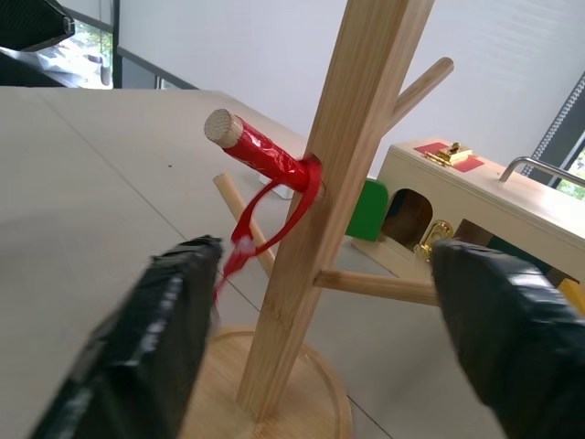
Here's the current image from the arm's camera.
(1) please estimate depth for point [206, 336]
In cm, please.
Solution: The camera is 8.6 cm from point [206, 336].
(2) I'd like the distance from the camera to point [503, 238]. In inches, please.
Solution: Depth: 12.7 in.
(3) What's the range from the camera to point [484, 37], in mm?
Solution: Estimated at 563 mm.
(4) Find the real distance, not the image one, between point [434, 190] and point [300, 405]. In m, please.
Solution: Best guess: 0.239 m.
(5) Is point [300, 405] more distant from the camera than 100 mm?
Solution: Yes
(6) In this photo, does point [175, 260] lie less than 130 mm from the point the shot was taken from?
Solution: Yes
